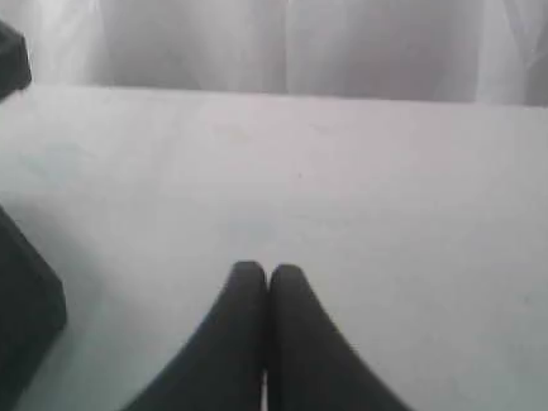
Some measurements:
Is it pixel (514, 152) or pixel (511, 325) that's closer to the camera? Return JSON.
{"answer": "pixel (511, 325)"}
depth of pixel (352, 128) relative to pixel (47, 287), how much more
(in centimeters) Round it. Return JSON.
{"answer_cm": 24}
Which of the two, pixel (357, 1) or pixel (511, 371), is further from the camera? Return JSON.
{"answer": "pixel (357, 1)"}
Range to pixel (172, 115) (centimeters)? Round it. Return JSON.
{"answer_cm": 70}
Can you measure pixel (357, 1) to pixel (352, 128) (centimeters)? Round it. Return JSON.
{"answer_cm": 17}
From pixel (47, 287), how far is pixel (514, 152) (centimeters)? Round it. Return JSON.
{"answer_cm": 42}
